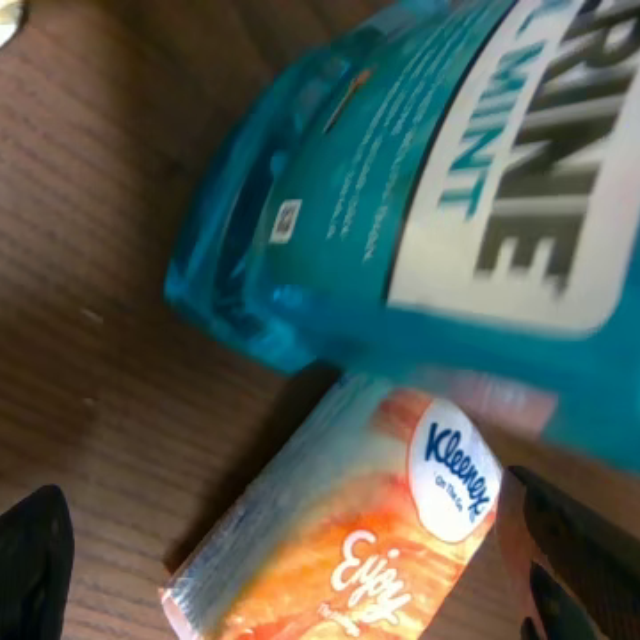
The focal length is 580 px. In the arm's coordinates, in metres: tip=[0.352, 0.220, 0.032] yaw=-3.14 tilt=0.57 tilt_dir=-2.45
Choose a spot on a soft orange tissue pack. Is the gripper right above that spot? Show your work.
Soft orange tissue pack: at (363, 518)
Where the gripper would land: (186, 456)
Offset right in the image ≈ 0.029 m
Offset up in the image ≈ -0.009 m
Image right, in the arm's axes = (cos(yaw), sin(yaw)) = (cos(-3.14), sin(-3.14)) = (-1.000, -0.002)
Image up, in the arm's axes = (-sin(yaw), cos(yaw)) = (0.002, -1.000)
Move = offset right · image right + offset up · image up = 0.029 · (-1.000, -0.002) + (-0.009) · (0.002, -1.000) = (-0.029, 0.009) m
New position = tip + move = (0.352, 0.220) + (-0.029, 0.009) = (0.323, 0.229) m
Distance to move = √((-0.029)² + 0.009²) = 0.030 m
Lined up (within 0.02 m)? 0.030 ≥ 0.02, so no
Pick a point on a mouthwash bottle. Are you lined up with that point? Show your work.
Mouthwash bottle: at (505, 198)
Where the gripper would land: (186, 456)
Offset right in the image ≈ 0.011 m
Offset up in the image ≈ 0.050 m
Image right, in the arm's axes = (cos(yaw), sin(yaw)) = (cos(-3.14), sin(-3.14)) = (-1.000, -0.002)
Image up, in the arm's axes = (-sin(yaw), cos(yaw)) = (0.002, -1.000)
Move = offset right · image right + offset up · image up = 0.011 · (-1.000, -0.002) + 0.050 · (0.002, -1.000) = (-0.011, -0.050) m
New position = tip + move = (0.352, 0.220) + (-0.011, -0.050) = (0.341, 0.170) m
Distance to move = √((-0.011)² + (-0.050)²) = 0.051 m
Lined up (within 0.02 m)? 0.051 ≥ 0.02, so no
